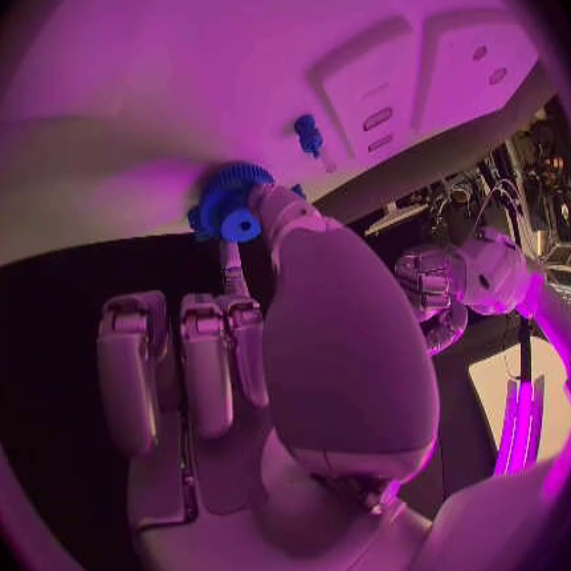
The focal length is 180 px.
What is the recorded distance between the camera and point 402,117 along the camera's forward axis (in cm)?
9.7

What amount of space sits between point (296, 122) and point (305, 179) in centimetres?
8.0

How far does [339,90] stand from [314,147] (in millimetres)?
31

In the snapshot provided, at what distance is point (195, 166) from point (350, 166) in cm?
15.7

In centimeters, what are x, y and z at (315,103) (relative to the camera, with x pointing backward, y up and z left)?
(-8.0, 8.1, -1.8)

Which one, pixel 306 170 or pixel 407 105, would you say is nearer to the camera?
pixel 407 105

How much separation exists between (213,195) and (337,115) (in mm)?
88

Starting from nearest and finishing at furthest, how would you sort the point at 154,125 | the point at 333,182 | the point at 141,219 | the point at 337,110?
the point at 154,125
the point at 337,110
the point at 141,219
the point at 333,182

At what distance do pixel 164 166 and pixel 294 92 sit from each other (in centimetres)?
7.7

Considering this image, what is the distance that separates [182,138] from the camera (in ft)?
0.222

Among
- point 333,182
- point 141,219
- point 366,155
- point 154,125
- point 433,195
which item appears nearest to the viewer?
point 154,125

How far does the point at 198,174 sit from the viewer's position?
0.099m

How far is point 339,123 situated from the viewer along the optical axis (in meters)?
0.097

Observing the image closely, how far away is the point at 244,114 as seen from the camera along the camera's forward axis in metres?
0.072

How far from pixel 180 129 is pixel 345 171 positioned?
173 millimetres

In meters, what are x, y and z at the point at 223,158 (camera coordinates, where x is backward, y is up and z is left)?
(-0.096, 0.063, 0.038)

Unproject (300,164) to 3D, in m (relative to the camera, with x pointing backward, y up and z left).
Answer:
(-0.139, 0.083, -0.013)

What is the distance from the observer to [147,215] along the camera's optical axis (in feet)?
0.352

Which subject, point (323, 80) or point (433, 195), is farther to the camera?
point (433, 195)

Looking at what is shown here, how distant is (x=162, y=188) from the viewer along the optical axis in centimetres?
9.2

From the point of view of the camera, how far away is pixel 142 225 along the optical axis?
0.115m

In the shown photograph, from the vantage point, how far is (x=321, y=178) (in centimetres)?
18.0

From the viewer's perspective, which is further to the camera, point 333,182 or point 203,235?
point 333,182
